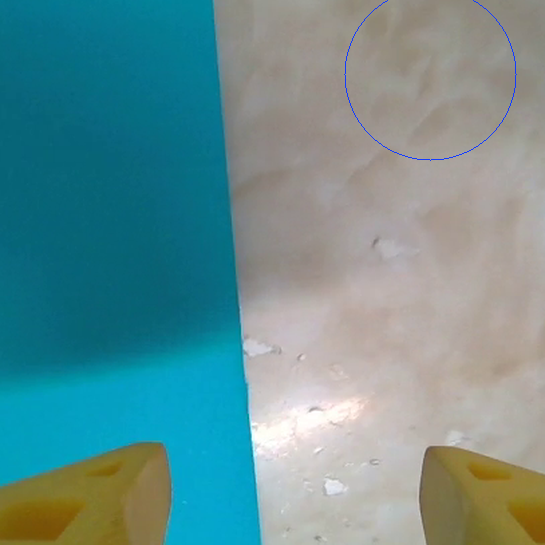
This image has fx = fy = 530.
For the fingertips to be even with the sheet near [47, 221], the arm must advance 54 mm.
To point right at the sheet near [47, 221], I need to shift 62 mm to the left and 28 mm up.
